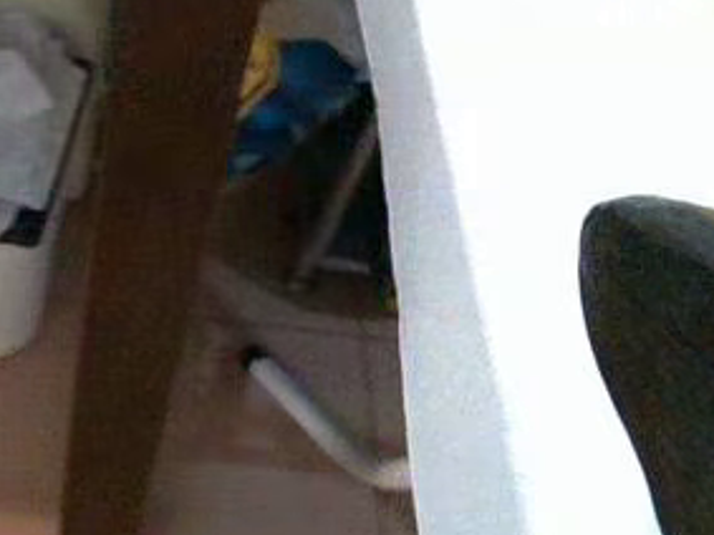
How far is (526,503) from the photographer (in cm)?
15.5

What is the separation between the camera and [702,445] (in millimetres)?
89

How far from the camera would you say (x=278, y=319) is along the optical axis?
40.86 inches

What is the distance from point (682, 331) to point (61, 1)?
871 millimetres

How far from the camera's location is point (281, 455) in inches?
37.26

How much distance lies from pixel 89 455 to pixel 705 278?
0.659 meters

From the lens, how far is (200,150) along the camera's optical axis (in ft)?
1.572

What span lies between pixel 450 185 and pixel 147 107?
0.285m

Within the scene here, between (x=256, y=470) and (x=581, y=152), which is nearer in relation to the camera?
(x=581, y=152)

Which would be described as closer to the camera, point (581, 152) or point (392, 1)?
point (581, 152)

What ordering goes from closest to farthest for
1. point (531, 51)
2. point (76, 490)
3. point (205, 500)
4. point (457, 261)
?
point (457, 261)
point (531, 51)
point (76, 490)
point (205, 500)

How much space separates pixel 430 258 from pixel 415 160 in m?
0.027

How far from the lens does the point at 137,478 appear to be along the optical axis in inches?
28.56

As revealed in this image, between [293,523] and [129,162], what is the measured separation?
0.509m

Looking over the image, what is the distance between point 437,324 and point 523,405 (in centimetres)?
3.6

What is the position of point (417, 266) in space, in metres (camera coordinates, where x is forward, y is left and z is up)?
(0.214, -0.012, 0.000)

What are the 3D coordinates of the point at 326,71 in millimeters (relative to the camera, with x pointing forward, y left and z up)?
(775, 23, 148)

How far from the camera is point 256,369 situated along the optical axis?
3.133 ft

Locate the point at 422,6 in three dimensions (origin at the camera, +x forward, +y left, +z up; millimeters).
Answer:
(240, -15, 61)

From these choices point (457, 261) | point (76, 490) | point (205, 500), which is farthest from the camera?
point (205, 500)

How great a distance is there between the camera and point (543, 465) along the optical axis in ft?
0.521

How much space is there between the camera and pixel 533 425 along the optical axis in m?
0.164
